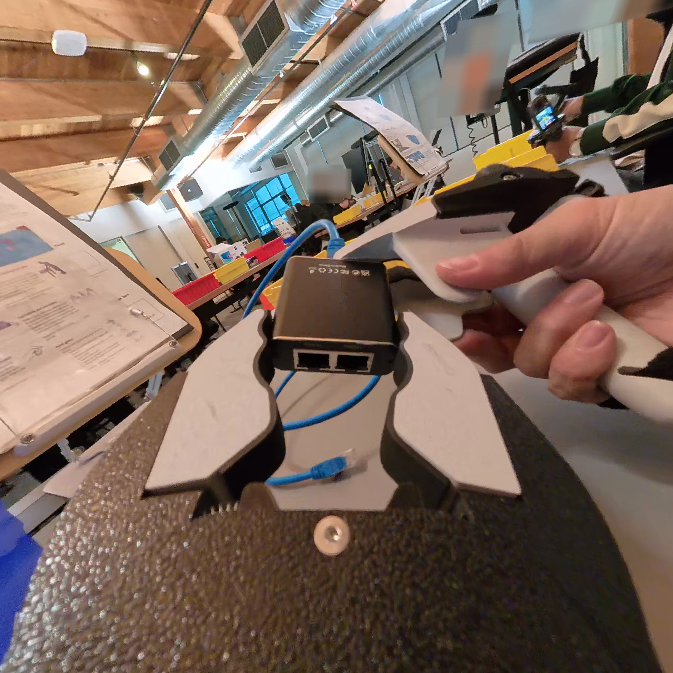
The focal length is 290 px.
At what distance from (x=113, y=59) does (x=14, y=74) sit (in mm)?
989

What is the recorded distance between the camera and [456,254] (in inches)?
5.25

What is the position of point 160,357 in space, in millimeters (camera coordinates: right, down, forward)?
(-264, 31, 429)

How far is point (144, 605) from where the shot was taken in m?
0.041

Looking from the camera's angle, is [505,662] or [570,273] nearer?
[505,662]

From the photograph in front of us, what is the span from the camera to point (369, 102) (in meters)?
1.204

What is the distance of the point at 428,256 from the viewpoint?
0.132m

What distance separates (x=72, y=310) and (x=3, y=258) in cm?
11.6

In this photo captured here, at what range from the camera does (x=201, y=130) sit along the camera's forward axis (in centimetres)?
436.3

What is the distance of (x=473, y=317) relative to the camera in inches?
6.51

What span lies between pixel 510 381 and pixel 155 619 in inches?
10.05

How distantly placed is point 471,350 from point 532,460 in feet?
0.321

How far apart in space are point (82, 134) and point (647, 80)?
6.428 meters

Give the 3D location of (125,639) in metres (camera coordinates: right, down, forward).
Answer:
(-0.028, 0.041, 0.038)

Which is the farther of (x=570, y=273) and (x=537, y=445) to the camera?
(x=570, y=273)

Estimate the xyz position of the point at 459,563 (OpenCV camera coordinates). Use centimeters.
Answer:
(2.0, 3.6, 4.6)

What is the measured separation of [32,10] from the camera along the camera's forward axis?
7.556 feet

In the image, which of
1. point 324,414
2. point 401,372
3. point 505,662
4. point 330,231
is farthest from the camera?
point 324,414

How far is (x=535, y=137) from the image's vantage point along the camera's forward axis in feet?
2.990

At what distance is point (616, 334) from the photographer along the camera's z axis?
11.9 centimetres

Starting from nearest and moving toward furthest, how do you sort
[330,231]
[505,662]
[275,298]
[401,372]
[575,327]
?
[505,662], [401,372], [575,327], [330,231], [275,298]

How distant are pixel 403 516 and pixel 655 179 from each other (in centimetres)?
110.5

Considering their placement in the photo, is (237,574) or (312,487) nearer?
(237,574)
